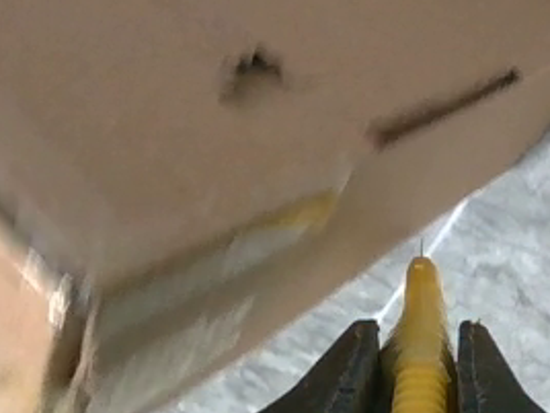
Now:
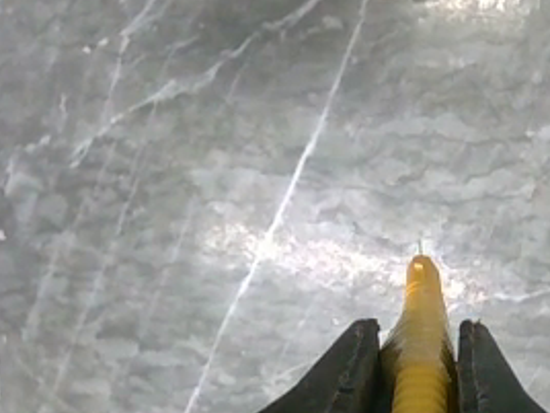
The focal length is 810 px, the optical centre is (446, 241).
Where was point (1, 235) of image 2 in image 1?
hidden
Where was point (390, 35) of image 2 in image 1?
out of view
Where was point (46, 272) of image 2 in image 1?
hidden
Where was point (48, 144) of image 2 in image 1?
hidden
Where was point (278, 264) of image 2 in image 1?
hidden
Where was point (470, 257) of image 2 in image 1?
out of view
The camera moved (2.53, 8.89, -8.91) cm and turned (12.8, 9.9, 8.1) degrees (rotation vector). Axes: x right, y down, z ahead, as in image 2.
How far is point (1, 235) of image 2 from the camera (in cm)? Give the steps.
Match in image 1: hidden, so can't triangulate
Depth ≈ 43.7 cm
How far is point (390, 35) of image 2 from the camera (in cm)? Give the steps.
Match in image 1: out of view, so can't triangulate
Depth ≈ 34.2 cm
